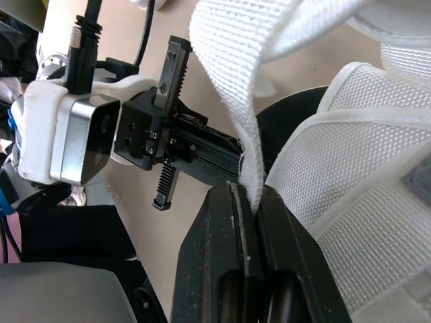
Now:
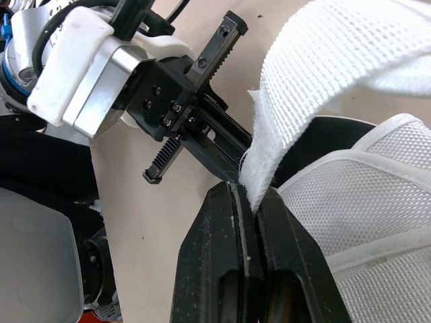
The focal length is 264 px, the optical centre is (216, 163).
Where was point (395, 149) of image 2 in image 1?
[351, 98]
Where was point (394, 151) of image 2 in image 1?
[351, 100]
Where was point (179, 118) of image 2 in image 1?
[159, 144]
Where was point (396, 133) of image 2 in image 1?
[348, 83]
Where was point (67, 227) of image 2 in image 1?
[113, 281]
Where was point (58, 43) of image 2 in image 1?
[26, 116]
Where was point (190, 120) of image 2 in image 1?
[171, 142]
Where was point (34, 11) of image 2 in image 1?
[21, 100]
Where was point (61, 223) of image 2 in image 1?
[107, 279]
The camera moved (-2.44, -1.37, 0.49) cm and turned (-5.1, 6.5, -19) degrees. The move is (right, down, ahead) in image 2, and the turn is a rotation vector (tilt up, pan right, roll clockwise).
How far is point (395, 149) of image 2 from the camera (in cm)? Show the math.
In image 1: (351, 98)
Lens distortion: small
With the camera's turn undone = (351, 98) rotated by (5.1, -6.5, 19) degrees = (334, 119)
Shift in x = 334 − 395 = -61 px
Pixels from centre = 334 − 216 = 118 px
Depth = (focal length × move right − pixels from centre × move ahead) / shift = (264 × (-2.44) − 118 × 0.49) / (-61) = (-644.16 − 57.82) / (-61) = -701.98 / (-61) = 11.5 cm
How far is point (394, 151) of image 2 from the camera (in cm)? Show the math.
In image 1: (351, 100)
Lens distortion: small
With the camera's turn undone = (351, 100) rotated by (5.1, -6.5, 19) degrees = (334, 120)
Shift in x = 334 − 394 = -60 px
Pixels from centre = 334 − 216 = 118 px
Depth = (focal length × move right − pixels from centre × move ahead) / shift = (264 × (-2.44) − 118 × 0.49) / (-60) = (-644.16 − 57.82) / (-60) = -701.98 / (-60) = 11.7 cm
